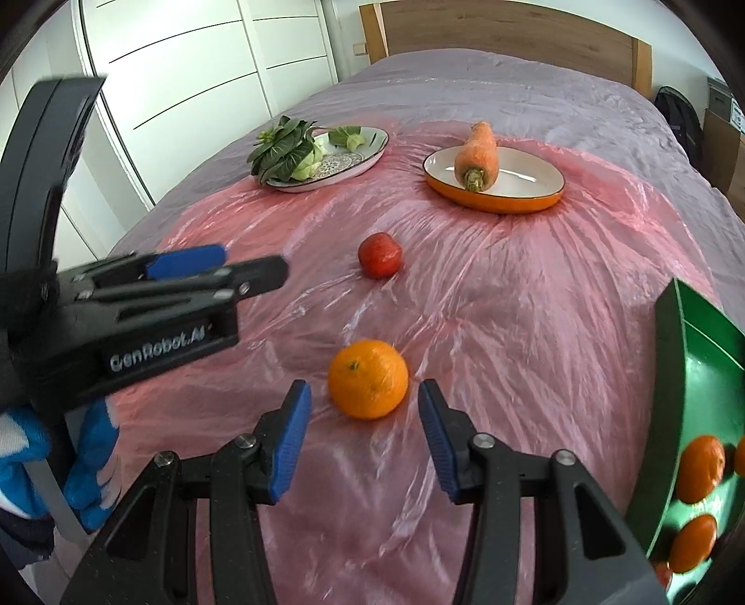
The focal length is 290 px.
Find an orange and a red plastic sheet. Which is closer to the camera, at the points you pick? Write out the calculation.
Orange: at (368, 379), depth ≈ 14.4 cm
Red plastic sheet: at (512, 297), depth ≈ 17.5 cm
Depths: 14.4 < 17.5
Closer: orange
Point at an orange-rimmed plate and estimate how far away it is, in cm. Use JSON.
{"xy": [536, 197], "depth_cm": 22.2}
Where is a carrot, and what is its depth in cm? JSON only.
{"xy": [477, 154], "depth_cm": 24.5}
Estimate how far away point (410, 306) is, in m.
0.192
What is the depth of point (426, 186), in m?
0.299
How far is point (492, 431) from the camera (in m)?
0.129
